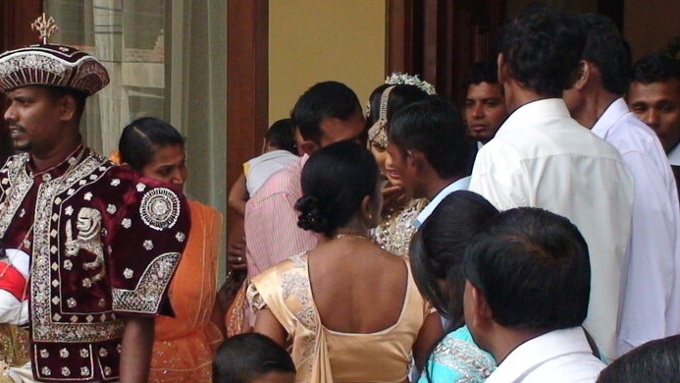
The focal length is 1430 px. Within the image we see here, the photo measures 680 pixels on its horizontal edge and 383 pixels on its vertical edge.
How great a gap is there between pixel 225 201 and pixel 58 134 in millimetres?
2669

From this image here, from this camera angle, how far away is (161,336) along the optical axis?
4.64 metres

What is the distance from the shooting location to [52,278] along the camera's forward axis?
3771 millimetres

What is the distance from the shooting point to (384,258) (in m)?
3.71

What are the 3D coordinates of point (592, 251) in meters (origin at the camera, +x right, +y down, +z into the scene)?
(0.58, 0.14, 3.34)

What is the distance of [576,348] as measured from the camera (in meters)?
2.24

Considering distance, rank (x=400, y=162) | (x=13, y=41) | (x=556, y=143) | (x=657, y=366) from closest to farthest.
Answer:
1. (x=657, y=366)
2. (x=556, y=143)
3. (x=400, y=162)
4. (x=13, y=41)

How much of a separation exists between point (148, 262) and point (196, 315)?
0.98 metres

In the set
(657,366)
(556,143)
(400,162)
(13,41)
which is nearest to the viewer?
(657,366)

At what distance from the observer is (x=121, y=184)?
3.82 m

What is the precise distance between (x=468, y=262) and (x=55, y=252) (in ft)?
5.76

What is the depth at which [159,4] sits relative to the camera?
257 inches

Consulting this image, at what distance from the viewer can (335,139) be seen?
4985 millimetres

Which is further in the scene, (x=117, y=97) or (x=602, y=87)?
(x=117, y=97)

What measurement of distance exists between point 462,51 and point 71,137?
9.35 feet

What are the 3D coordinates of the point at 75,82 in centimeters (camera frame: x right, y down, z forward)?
(-71, -29, 382)

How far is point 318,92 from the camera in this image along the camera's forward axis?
5.07 m

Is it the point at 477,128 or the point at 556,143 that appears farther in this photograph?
the point at 477,128

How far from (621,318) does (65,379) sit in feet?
4.80

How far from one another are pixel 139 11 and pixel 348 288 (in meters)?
3.21

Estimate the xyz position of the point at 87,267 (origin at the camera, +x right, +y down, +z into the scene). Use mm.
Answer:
(-668, 202, 3768)

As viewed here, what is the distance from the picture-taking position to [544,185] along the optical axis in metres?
3.30

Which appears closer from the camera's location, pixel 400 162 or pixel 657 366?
pixel 657 366
